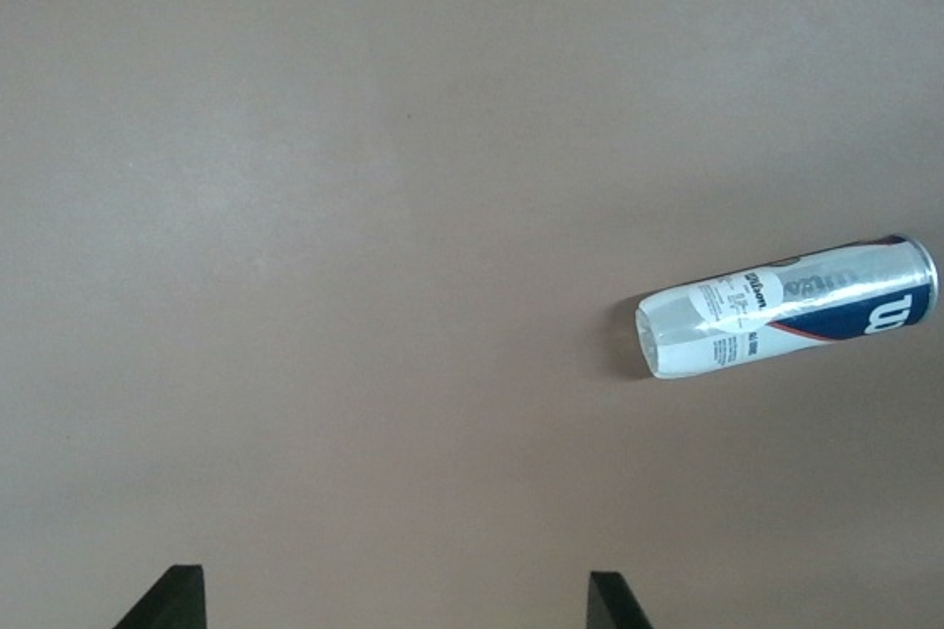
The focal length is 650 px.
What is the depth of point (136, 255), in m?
0.58
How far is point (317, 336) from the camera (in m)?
0.59
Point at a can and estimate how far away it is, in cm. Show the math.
Pixel: (866, 287)
Edges: (778, 261), (798, 350)
Size in the image = sqrt((798 - 778)^2 + (350 - 261)^2) = 91 px
Actual size ≈ 7.2 cm
Distance from the camera = focal length * actual size / size in the image = 650 * 7.2 / 91 = 51.4 cm
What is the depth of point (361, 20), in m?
0.52
